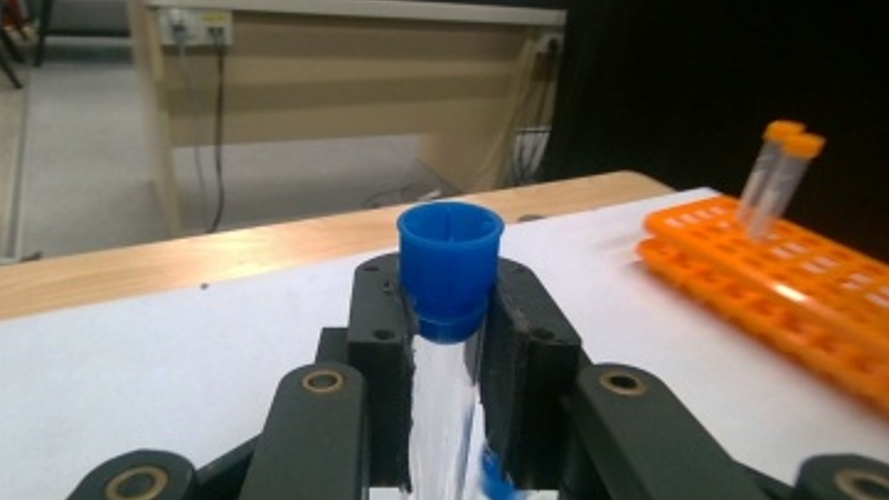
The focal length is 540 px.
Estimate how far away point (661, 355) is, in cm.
36.8
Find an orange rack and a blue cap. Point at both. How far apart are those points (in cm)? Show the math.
Orange rack: pixel (806, 294), depth ≈ 36.5 cm
Blue cap: pixel (454, 250), depth ≈ 9.1 cm
Difference across the image ≈ 27.9 cm
Depth difference = 36.5 − 9.1 = 27.4 cm
Straight-line distance = √(difference across the image² + depth difference²) = √(27.9² + 27.4²) = 39.1 cm
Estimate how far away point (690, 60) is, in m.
1.202
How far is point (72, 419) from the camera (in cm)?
27.0
